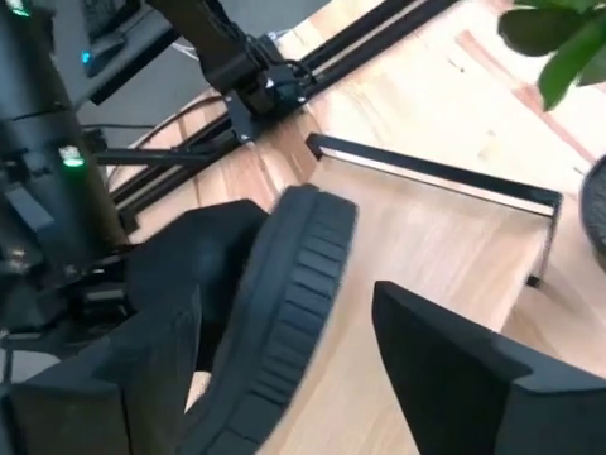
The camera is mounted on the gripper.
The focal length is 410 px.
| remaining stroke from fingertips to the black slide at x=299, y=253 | 13 millimeters |
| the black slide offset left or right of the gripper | 4 millimeters right |
